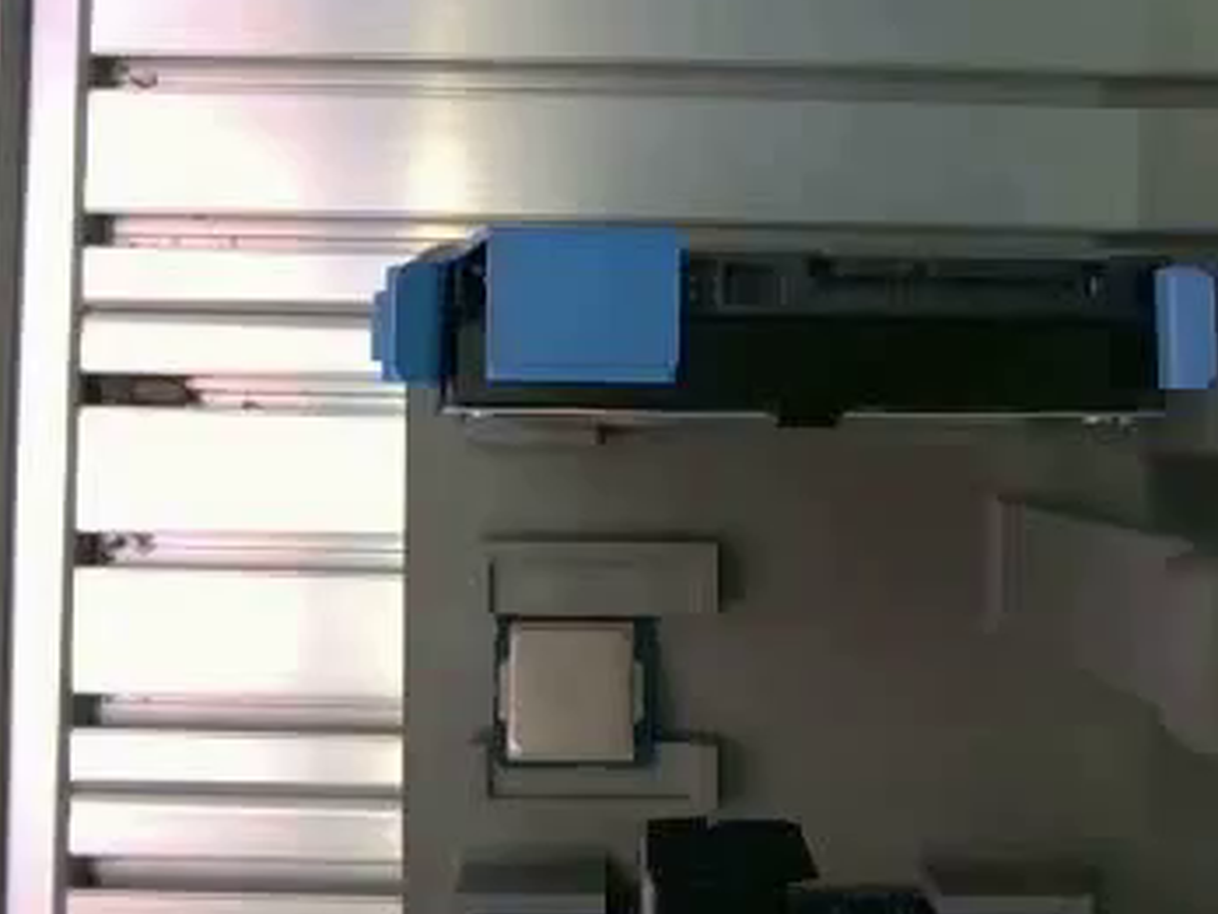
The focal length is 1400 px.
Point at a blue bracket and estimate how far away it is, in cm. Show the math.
Position in the image: (1188, 334)
Edges: (1188, 267), (1188, 390)
Size in pixels = 390 − 267 = 123 px
Physical size ≈ 1.6 cm
Depth = focal length × physical size ÷ size in pixels = 1400 × 1.6 ÷ 123 = 18.2 cm
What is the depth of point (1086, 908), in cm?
31.4
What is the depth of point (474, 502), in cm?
33.6
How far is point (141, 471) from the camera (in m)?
0.347
